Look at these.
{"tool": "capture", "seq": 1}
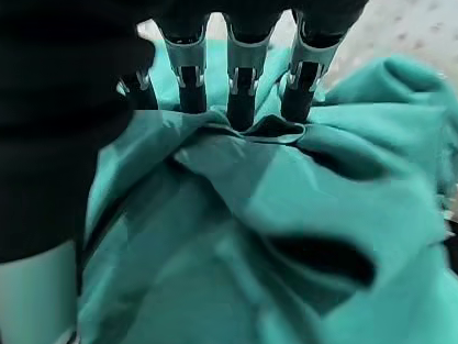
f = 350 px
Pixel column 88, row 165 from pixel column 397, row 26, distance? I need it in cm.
Roughly 21.7 cm
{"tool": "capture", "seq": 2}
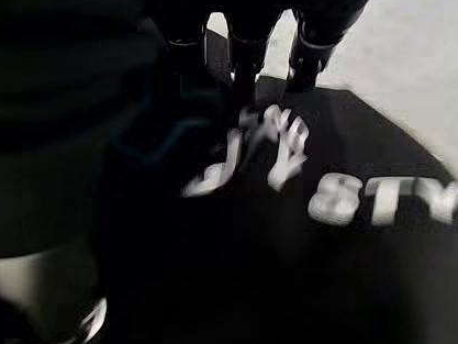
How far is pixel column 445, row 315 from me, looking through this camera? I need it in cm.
Roughly 10.3 cm
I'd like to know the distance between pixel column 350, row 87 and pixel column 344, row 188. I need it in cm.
Roughly 11.0 cm
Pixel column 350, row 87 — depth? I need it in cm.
Roughly 21.4 cm
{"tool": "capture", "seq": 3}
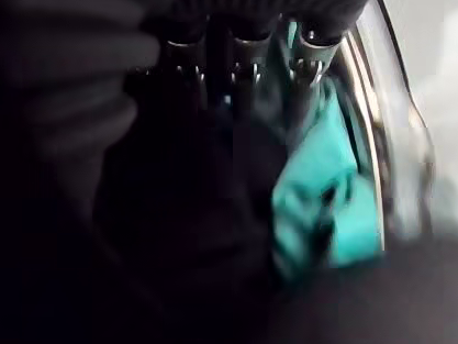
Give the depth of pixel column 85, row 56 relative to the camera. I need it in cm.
Roughly 6.6 cm
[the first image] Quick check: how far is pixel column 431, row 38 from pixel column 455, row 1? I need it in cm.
Roughly 1.9 cm
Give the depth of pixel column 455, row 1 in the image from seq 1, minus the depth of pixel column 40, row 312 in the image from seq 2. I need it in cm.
11.0 cm
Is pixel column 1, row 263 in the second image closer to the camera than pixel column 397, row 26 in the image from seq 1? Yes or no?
Yes
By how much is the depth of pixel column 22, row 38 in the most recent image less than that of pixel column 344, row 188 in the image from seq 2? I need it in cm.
6.4 cm
